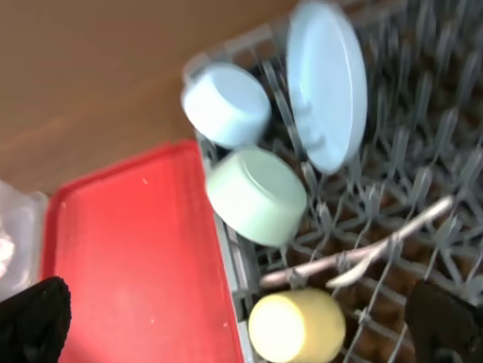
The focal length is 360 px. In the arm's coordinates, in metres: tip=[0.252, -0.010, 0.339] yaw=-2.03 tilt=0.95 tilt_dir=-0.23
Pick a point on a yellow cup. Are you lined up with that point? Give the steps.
Yellow cup: pixel (295, 325)
Where the gripper would land if it went straight down: (324, 335)
Offset right in the image: about -0.022 m
Offset up in the image: about 0.008 m
Image right, in the arm's axes = (cos(yaw), sin(yaw)) = (cos(-2.03), sin(-2.03)) = (-0.443, -0.896)
Image up, in the arm's axes = (-sin(yaw), cos(yaw)) = (0.896, -0.443)
Move = offset right * image right + offset up * image up = -0.022 * (-0.443, -0.896) + 0.008 * (0.896, -0.443) = (0.017, 0.016) m
New position = tip + move = (0.252, -0.010) + (0.017, 0.016) = (0.269, 0.006) m
Distance to move = sqrt(0.017^2 + 0.016^2) = 0.023 m
Lined up (within 0.02 m)? 0.023 >= 0.02, so no
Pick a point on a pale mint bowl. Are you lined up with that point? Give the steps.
Pale mint bowl: pixel (257, 192)
Where the gripper would land if it went straight down: (324, 335)
Offset right in the image: about -0.049 m
Offset up in the image: about 0.129 m
Image right, in the arm's axes = (cos(yaw), sin(yaw)) = (cos(-2.03), sin(-2.03)) = (-0.443, -0.896)
Image up, in the arm's axes = (-sin(yaw), cos(yaw)) = (0.896, -0.443)
Move = offset right * image right + offset up * image up = -0.049 * (-0.443, -0.896) + 0.129 * (0.896, -0.443) = (0.137, -0.013) m
New position = tip + move = (0.252, -0.010) + (0.137, -0.013) = (0.389, -0.023) m
Distance to move = sqrt(0.137^2 + (-0.013)^2) = 0.138 m
Lined up (within 0.02 m)? 0.138 >= 0.02, so no
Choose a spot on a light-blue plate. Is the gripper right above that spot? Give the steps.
Light-blue plate: pixel (329, 79)
Where the gripper would land if it went straight down: (324, 335)
Offset right in the image: about 0.036 m
Offset up in the image: about 0.277 m
Image right, in the arm's axes = (cos(yaw), sin(yaw)) = (cos(-2.03), sin(-2.03)) = (-0.443, -0.896)
Image up, in the arm's axes = (-sin(yaw), cos(yaw)) = (0.896, -0.443)
Move = offset right * image right + offset up * image up = 0.036 * (-0.443, -0.896) + 0.277 * (0.896, -0.443) = (0.232, -0.155) m
New position = tip + move = (0.252, -0.010) + (0.232, -0.155) = (0.484, -0.165) m
Distance to move = sqrt(0.232^2 + (-0.155)^2) = 0.279 m
Lined up (within 0.02 m)? 0.279 >= 0.02, so no
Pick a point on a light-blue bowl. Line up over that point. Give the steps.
Light-blue bowl: pixel (226, 107)
Where the gripper would land if it went straight down: (324, 335)
Offset right in the image: about -0.088 m
Offset up in the image: about 0.250 m
Image right, in the arm's axes = (cos(yaw), sin(yaw)) = (cos(-2.03), sin(-2.03)) = (-0.443, -0.896)
Image up, in the arm's axes = (-sin(yaw), cos(yaw)) = (0.896, -0.443)
Move = offset right * image right + offset up * image up = -0.088 * (-0.443, -0.896) + 0.250 * (0.896, -0.443) = (0.263, -0.032) m
New position = tip + move = (0.252, -0.010) + (0.263, -0.032) = (0.515, -0.042) m
Distance to move = sqrt(0.263^2 + (-0.032)^2) = 0.265 m
Lined up before moving (within 0.02 m)? 0.265 >= 0.02, so no
